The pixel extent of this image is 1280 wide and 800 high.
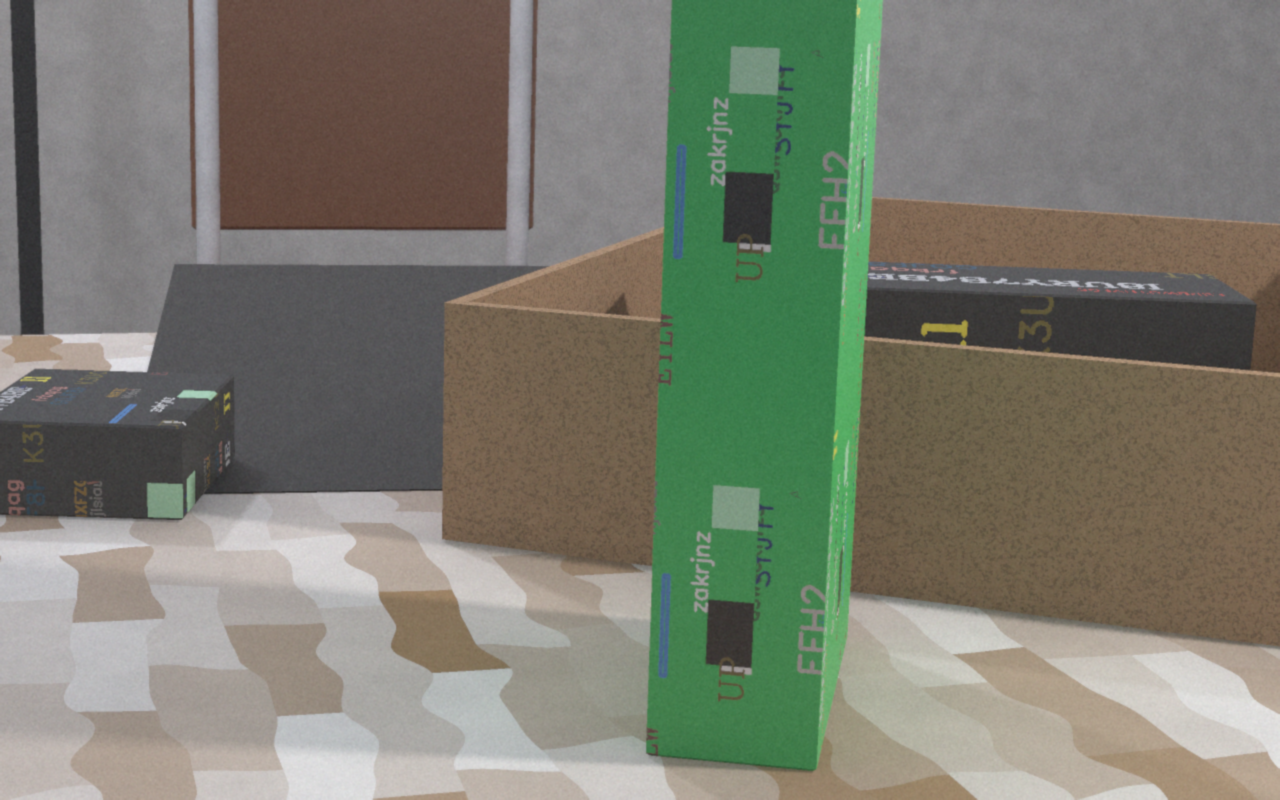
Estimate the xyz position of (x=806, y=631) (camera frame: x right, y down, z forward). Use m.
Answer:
(0.037, 0.052, 0.454)

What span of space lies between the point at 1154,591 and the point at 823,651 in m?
0.149

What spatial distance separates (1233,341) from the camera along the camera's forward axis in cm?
68.3

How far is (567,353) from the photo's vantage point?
2.000 ft

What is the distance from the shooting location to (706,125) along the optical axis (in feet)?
1.428

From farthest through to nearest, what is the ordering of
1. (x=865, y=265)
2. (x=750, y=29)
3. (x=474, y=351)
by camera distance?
(x=474, y=351), (x=865, y=265), (x=750, y=29)

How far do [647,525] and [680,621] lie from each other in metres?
0.153

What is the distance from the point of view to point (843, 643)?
0.537m

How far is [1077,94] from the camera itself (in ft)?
15.415

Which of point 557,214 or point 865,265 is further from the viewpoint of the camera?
point 557,214

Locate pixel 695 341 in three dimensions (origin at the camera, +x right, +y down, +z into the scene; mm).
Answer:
(12, -13, 445)

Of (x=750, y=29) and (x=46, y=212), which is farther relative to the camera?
(x=46, y=212)

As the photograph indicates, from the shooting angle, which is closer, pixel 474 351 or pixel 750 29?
pixel 750 29

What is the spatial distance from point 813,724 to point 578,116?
4.044 m

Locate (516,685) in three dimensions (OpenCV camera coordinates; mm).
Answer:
(-31, 72, 510)

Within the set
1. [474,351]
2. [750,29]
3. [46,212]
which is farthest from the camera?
[46,212]

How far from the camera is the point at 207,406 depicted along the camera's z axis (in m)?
0.678

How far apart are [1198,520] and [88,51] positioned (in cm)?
391.2

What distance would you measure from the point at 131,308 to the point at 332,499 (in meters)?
3.759

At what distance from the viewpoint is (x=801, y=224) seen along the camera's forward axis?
0.436 meters

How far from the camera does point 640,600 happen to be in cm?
58.2

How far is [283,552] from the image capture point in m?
0.618

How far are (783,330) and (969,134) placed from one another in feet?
14.171
